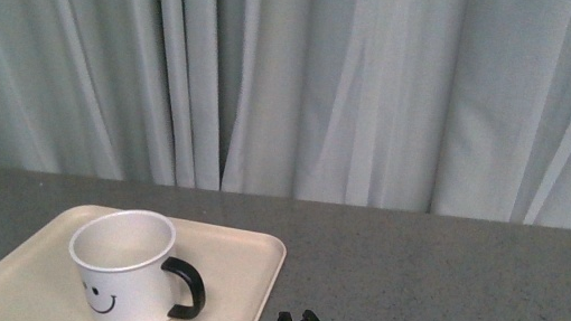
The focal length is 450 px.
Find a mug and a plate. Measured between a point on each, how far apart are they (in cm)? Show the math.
Mug: pixel (121, 273), depth ≈ 36.4 cm
Plate: pixel (27, 288), depth ≈ 47.9 cm
Difference in the image plane ≈ 14.1 cm
Depth difference = 47.9 − 36.4 = 11.5 cm
Distance = √(difference in the image plane² + depth difference²) = √(14.1² + 11.5²) = 18.2 cm
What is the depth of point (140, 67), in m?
0.566
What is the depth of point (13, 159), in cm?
73.9
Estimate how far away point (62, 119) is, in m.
0.677
